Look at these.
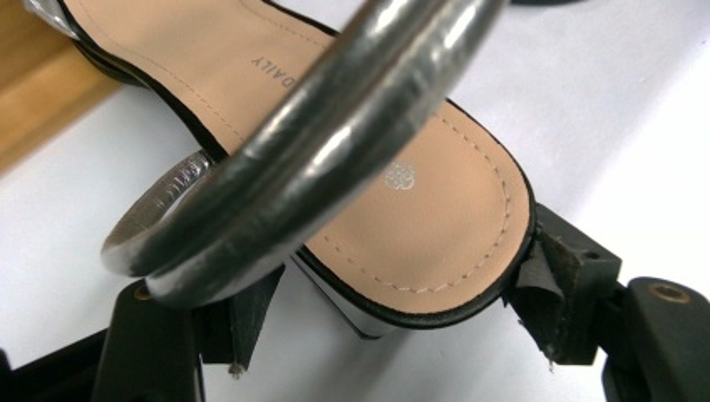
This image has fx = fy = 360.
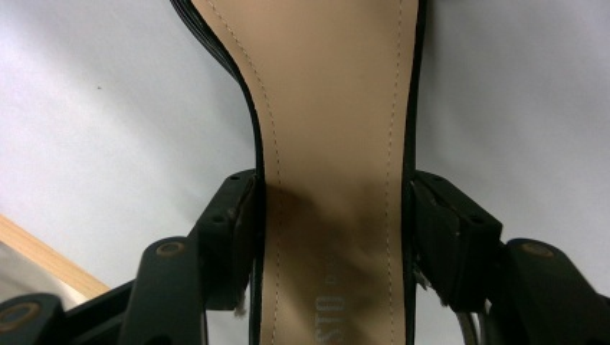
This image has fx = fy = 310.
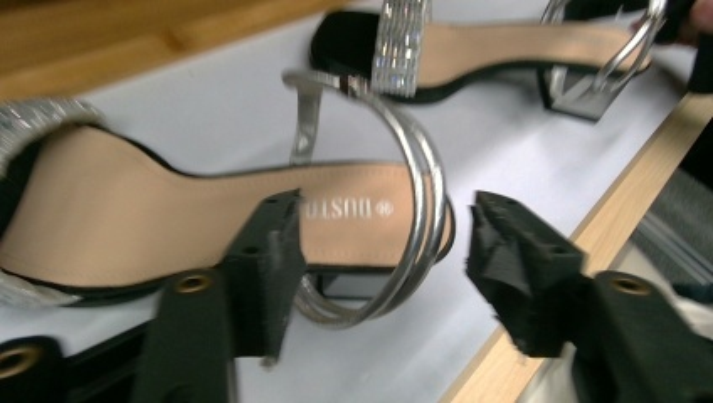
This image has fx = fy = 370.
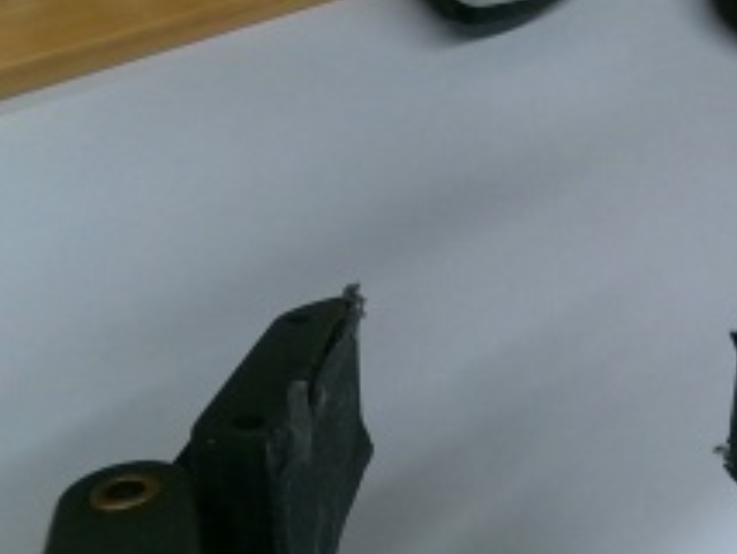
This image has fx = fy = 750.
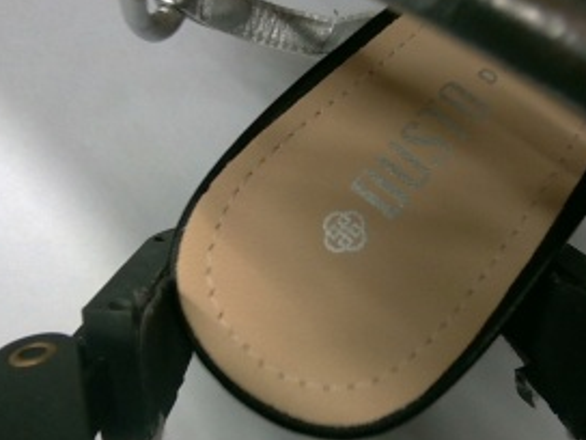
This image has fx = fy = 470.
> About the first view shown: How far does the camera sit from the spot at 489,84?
About 161 mm from the camera.
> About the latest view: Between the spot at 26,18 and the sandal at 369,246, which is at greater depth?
The spot at 26,18 is more distant.
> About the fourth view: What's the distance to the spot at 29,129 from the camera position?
The camera is 196 mm from the spot at 29,129.
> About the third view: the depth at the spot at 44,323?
About 153 mm.
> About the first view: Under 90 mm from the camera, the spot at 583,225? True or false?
False.
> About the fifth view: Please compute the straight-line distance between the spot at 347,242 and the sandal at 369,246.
Just about 4 mm.
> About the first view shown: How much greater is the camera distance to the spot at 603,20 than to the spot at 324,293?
by 46 mm
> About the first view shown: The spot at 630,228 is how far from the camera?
The spot at 630,228 sits about 142 mm away.
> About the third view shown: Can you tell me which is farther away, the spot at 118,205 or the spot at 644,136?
The spot at 644,136 is the farther one.
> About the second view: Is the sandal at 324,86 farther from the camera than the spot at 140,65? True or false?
False.
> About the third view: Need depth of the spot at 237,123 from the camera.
226 mm.
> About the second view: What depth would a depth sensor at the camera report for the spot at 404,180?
89 mm from the camera.
